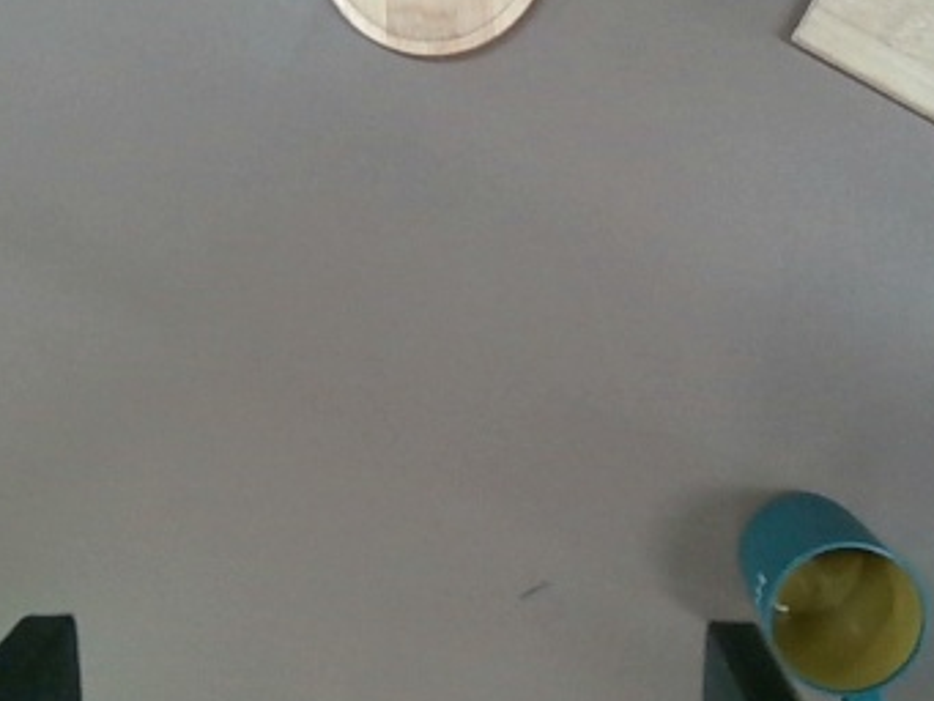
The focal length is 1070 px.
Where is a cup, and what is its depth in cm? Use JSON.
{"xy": [842, 603], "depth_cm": 59.0}
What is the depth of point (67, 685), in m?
0.148
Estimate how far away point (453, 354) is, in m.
0.644
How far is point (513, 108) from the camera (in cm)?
62.9
